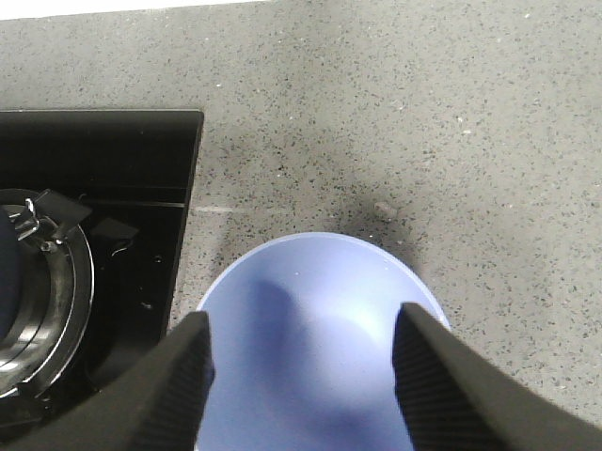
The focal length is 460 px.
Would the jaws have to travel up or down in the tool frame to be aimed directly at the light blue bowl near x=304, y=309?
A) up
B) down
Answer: B
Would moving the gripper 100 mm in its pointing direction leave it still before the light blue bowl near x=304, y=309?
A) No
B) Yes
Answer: B
